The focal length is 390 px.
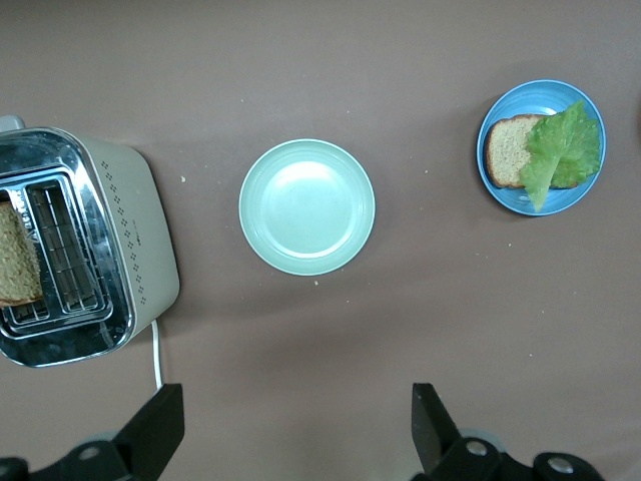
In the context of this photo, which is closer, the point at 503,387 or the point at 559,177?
the point at 559,177

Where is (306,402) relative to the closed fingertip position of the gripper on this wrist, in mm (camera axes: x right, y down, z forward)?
(-17, 195, 467)

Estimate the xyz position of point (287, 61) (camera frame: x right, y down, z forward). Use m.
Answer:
(-0.052, -0.265, 0.559)

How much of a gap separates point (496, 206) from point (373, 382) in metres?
0.342

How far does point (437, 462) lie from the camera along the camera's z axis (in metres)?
0.111

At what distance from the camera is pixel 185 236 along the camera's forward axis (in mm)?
586

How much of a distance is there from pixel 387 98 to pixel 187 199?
33.3 cm

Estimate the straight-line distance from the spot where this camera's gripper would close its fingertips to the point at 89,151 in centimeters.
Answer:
37.4

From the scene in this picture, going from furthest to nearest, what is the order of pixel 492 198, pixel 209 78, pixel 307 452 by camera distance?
pixel 307 452, pixel 492 198, pixel 209 78

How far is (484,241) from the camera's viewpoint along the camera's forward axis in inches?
24.03

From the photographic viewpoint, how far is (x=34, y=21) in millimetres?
535

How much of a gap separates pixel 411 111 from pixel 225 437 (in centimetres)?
59.4

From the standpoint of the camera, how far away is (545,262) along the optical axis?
620 millimetres

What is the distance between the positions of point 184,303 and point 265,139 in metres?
0.279

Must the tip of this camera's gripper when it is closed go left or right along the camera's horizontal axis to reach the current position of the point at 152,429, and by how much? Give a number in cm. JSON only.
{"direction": "left", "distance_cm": 4.4}

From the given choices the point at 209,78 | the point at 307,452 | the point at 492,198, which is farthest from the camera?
the point at 307,452

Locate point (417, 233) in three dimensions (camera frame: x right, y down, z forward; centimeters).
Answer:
(14.5, -1.7, 60.4)

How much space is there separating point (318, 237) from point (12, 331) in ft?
1.261

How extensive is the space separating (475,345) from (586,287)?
8.07 inches

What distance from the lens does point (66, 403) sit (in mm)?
610

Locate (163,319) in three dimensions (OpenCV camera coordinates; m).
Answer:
(-0.249, 0.116, 0.601)

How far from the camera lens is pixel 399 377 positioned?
0.634 meters

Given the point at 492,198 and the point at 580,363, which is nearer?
the point at 492,198

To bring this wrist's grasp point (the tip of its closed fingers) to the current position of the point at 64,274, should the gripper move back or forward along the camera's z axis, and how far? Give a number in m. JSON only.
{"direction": "forward", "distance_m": 0.250}

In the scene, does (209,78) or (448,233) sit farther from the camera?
(448,233)

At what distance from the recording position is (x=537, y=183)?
0.548 metres

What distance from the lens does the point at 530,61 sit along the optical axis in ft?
1.895
